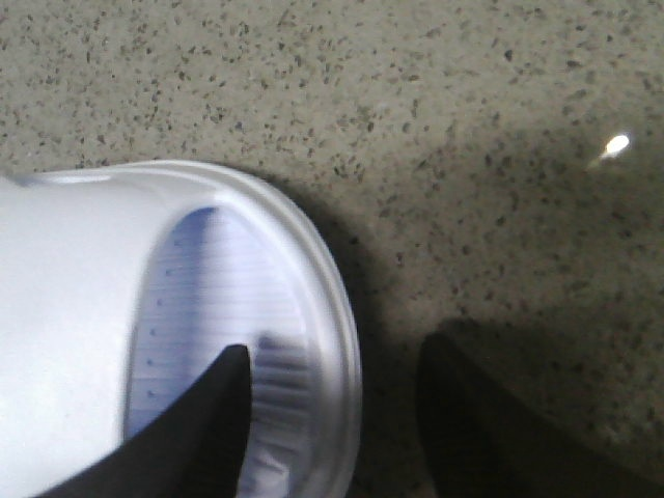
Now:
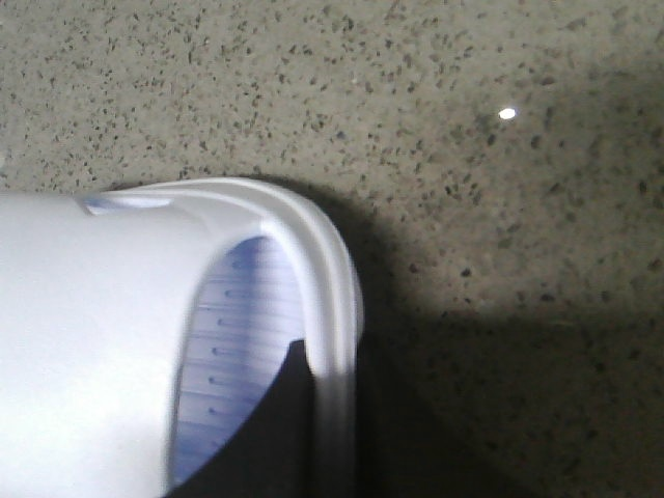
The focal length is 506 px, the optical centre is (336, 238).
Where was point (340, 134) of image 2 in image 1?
[239, 125]
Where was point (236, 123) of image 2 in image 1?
[135, 117]
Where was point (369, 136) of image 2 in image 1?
[266, 126]
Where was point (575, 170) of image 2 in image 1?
[437, 149]
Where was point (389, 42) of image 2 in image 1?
[281, 44]
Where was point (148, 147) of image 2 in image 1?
[41, 144]
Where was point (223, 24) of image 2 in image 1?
[123, 26]
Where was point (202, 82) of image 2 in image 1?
[101, 79]
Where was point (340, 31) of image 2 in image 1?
[237, 35]
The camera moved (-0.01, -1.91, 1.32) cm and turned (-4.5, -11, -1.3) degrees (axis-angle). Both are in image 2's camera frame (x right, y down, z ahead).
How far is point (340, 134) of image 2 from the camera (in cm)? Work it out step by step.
Same point in image 1: (239, 125)
Lens distortion: small
Without the rotation = (239, 125) rotated by (4.5, 11, 1.3) degrees = (339, 84)
Disparity in y = 84 - 134 = -50 px
Pixels from centre = 84 - 238 = -154 px
Depth = (focal length × move down - pixels from centre × move ahead) / disparity = (506 × (-1.91) - (-154) × 1.32) / (-50) = (-966.46 - (-203.28)) / (-50) = -763.18 / (-50) = 15.3 cm
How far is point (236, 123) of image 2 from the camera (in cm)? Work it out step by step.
Same point in image 1: (135, 117)
Lens distortion: small
Without the rotation = (135, 117) rotated by (4.5, 11, 1.3) degrees = (241, 79)
Disparity in y = 79 - 123 = -44 px
Pixels from centre = 79 - 238 = -159 px
Depth = (focal length × move down - pixels from centre × move ahead) / disparity = (506 × (-1.91) - (-159) × 1.32) / (-44) = (-966.46 - (-209.88)) / (-44) = -756.58 / (-44) = 17.2 cm
